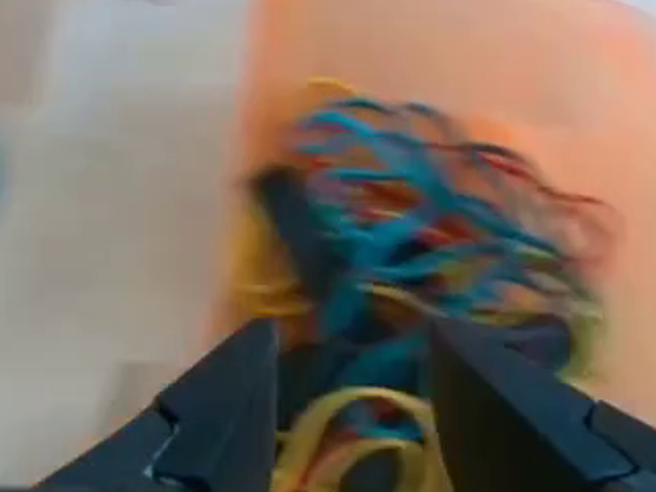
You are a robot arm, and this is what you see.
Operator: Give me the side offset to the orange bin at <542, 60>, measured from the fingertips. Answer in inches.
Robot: Maybe 3 inches to the right.
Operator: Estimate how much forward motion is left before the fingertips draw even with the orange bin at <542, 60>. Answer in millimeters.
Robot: 182 millimeters along the approach axis.
